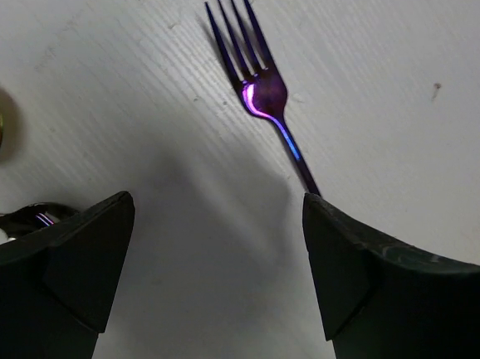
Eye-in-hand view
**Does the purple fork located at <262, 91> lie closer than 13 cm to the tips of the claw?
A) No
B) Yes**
B

